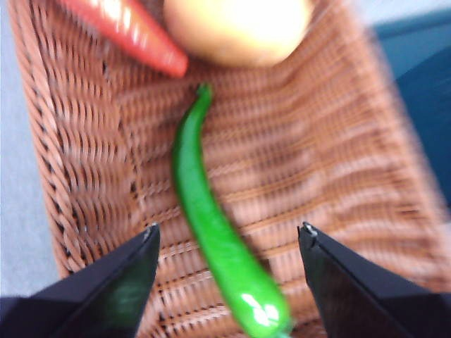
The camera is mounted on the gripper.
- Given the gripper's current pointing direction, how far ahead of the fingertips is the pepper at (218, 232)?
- Approximately 54 millimeters
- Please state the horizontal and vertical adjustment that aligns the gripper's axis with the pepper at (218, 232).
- 8 millimeters left; 33 millimeters down
